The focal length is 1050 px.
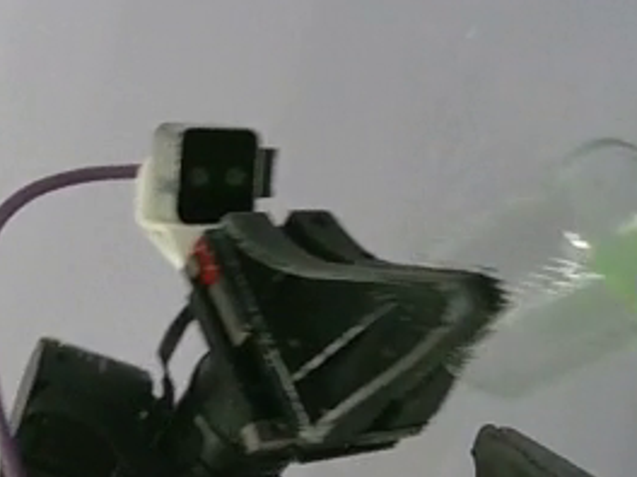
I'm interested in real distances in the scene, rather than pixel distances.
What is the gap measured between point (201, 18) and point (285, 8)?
64mm

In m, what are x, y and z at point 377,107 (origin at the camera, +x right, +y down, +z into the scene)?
(0.043, -0.099, 0.819)

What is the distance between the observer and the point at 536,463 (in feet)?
0.408

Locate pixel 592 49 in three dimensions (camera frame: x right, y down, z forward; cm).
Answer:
(21.4, -14.8, 86.5)

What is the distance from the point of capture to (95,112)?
0.760 m

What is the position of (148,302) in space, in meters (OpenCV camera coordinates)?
(-0.129, 0.049, 0.780)

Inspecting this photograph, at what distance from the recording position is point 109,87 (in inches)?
30.00

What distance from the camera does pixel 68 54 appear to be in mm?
752

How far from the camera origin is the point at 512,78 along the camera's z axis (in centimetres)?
84.7

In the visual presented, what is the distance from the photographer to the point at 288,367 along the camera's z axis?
1.260ft

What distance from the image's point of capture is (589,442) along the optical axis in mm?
892

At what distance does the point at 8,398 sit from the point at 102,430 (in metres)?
0.354

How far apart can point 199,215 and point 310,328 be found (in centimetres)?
8.8

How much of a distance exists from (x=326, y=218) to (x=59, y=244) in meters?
0.371

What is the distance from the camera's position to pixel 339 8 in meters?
0.804

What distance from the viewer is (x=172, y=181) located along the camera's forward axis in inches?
17.35

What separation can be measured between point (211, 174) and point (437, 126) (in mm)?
413
